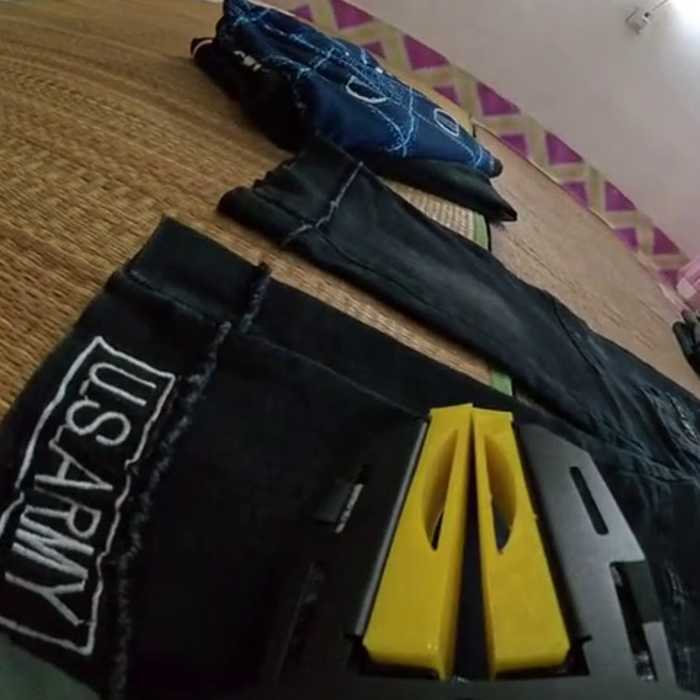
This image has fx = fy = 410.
| estimated depth of the surface at (342, 616) (cm) | 6 |
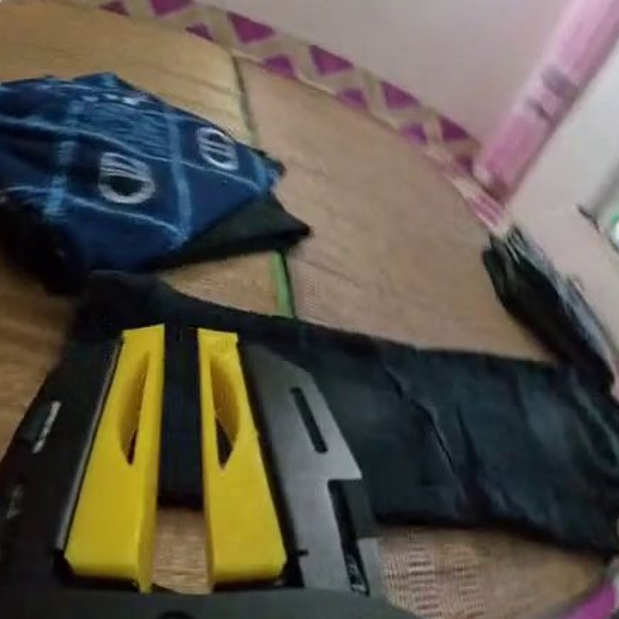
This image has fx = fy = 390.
| estimated depth of the surface at (401, 533) (cm) | 32 |
